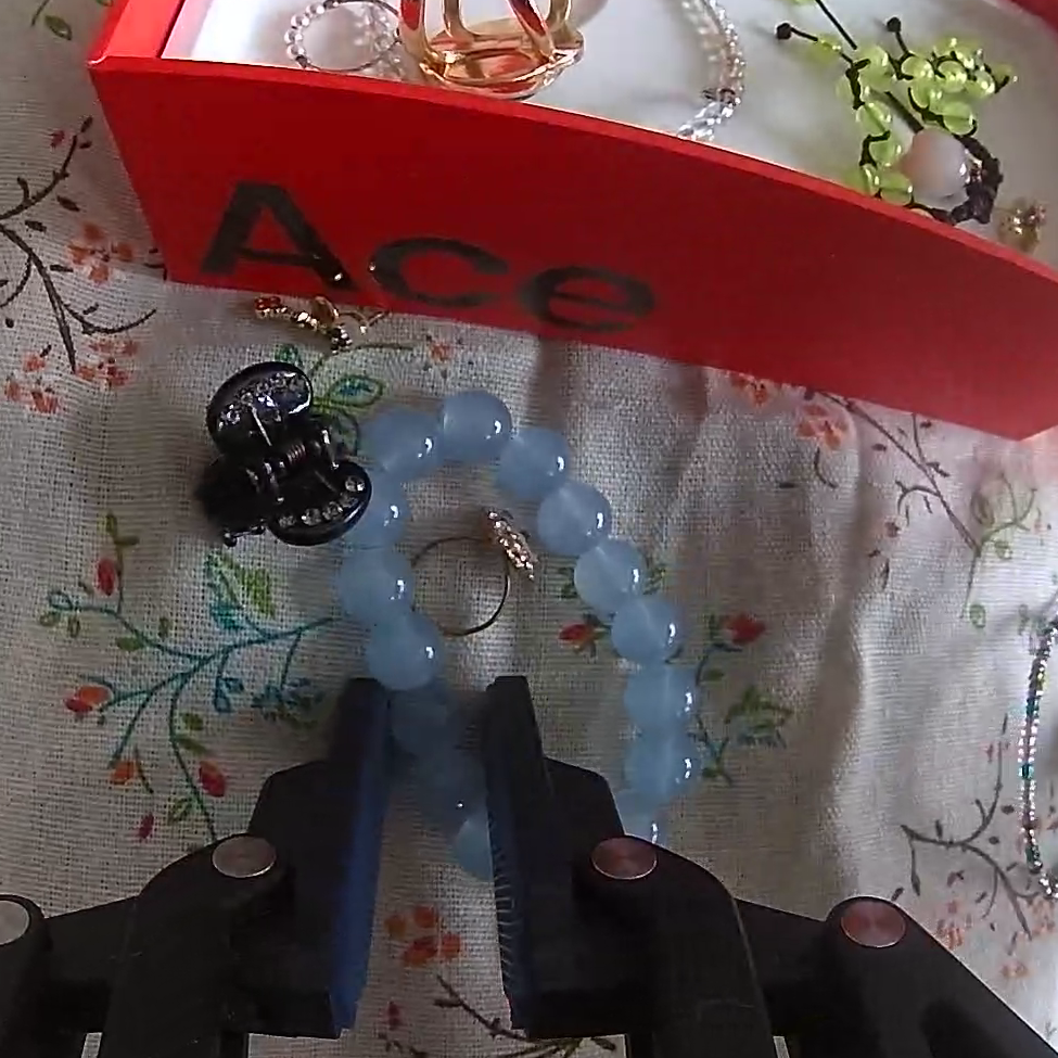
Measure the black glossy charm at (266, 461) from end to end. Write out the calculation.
Physical size ≈ 2.6 cm
Endpoints: (220, 387), (317, 544)
Size in pixels = √((317 − 220)² + (544 − 387)²) = 185 px
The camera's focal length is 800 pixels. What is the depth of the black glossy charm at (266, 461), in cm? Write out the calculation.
Depth = focal length × physical size ÷ size in pixels = 800 × 2.6 ÷ 185 = 11.2 cm
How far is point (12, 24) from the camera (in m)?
0.13
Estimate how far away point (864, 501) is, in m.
0.13
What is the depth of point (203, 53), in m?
0.10
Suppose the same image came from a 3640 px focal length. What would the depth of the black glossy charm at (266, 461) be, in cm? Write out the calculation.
Depth = focal length × physical size ÷ size in pixels = 3640 × 2.6 ÷ 185 = 51.2 cm
